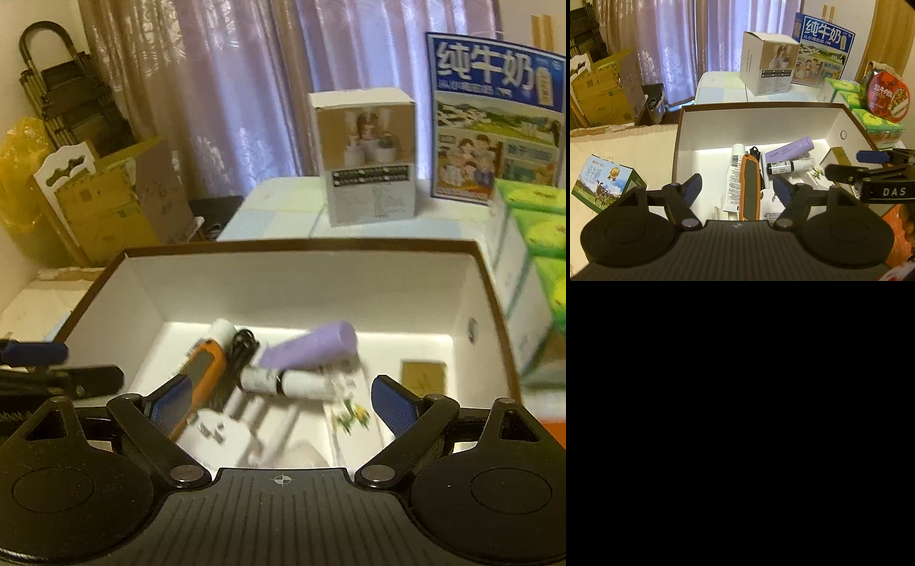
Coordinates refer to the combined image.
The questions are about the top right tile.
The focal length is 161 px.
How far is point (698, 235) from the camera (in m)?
0.052
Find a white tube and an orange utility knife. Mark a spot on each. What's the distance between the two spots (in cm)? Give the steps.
White tube: pixel (734, 172), depth ≈ 27.4 cm
Orange utility knife: pixel (750, 188), depth ≈ 23.9 cm
Difference in the image plane ≈ 2.9 cm
Depth difference = 27.4 - 23.9 = 3.5 cm
Total distance = √(difference in the image plane² + depth difference²) = √(2.9² + 3.5²) = 4.5 cm
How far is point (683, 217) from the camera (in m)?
0.063
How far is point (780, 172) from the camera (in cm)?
27.9
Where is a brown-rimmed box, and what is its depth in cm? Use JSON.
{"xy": [682, 134], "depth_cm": 23.4}
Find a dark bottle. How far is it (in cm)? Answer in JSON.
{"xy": [780, 167], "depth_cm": 27.8}
